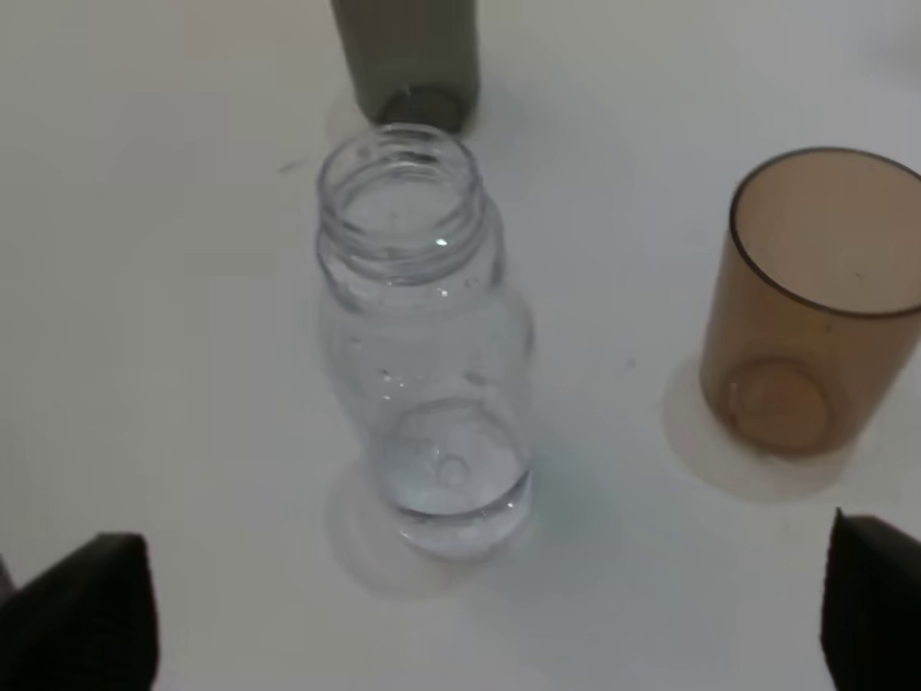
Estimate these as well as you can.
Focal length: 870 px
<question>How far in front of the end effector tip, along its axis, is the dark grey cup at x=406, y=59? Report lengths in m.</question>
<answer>0.33</answer>
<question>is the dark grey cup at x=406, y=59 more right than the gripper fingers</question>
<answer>no</answer>
